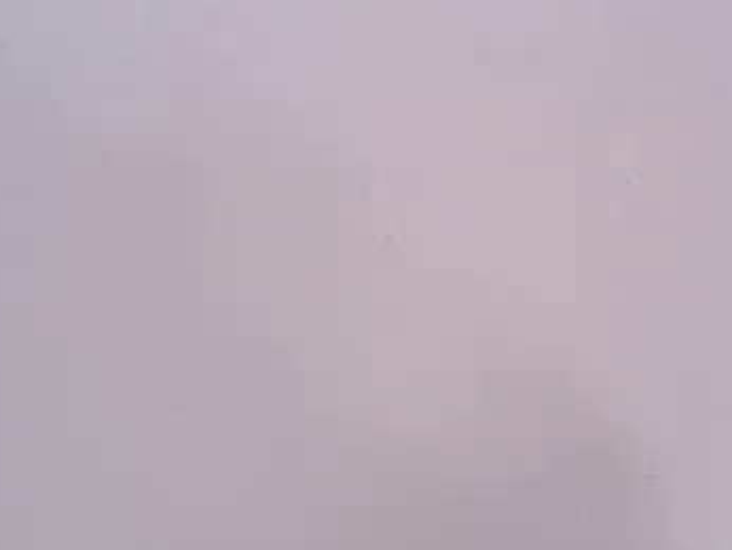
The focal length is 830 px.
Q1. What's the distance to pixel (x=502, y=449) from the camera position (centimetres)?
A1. 15.6 cm

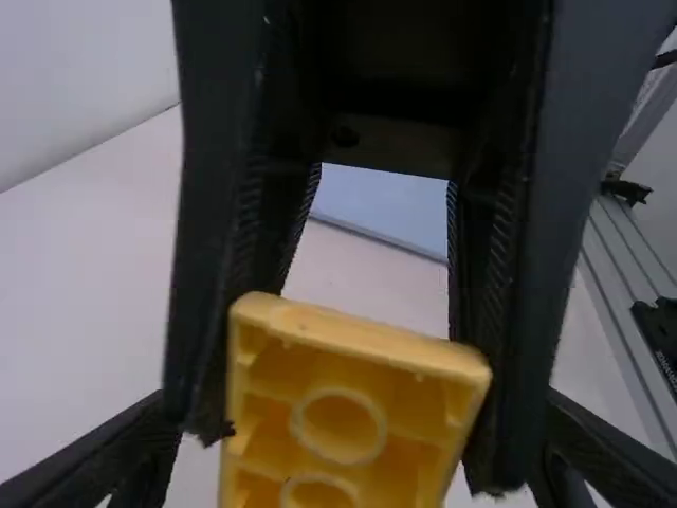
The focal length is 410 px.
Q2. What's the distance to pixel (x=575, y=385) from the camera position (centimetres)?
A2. 40.9 cm

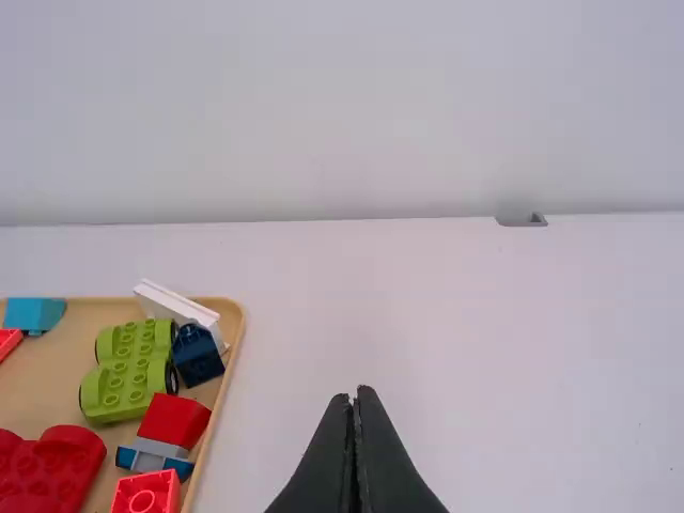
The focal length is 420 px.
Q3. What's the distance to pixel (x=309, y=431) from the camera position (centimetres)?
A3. 29.9 cm

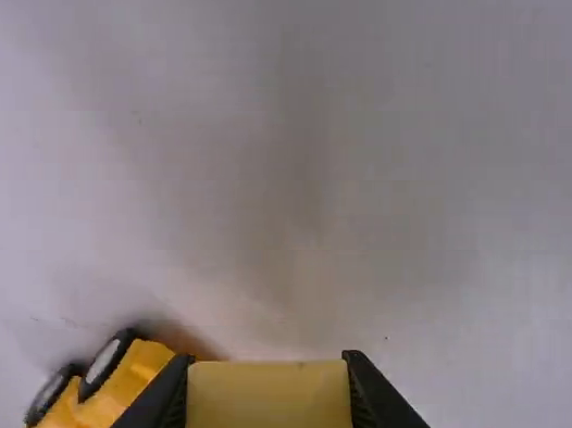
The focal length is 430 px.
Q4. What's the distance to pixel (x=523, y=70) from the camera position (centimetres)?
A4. 7.5 cm

